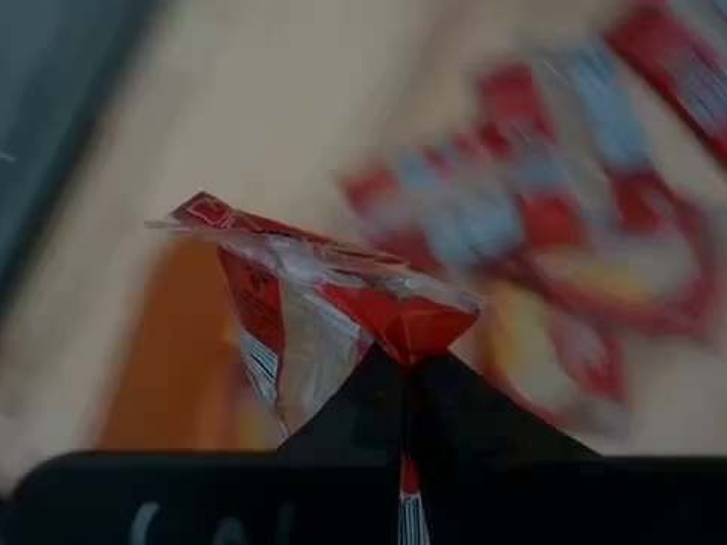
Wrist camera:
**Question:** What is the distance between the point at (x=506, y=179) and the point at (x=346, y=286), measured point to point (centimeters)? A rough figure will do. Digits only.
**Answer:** 31

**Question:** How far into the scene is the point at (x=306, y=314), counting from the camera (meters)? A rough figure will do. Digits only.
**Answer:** 0.12

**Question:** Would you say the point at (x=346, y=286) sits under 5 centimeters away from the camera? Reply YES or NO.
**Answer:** NO

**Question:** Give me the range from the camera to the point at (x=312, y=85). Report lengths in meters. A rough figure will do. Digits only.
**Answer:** 0.43

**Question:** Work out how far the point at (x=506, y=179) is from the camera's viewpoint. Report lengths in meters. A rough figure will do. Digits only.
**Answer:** 0.38

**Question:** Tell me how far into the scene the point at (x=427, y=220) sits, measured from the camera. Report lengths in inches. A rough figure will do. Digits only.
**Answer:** 15

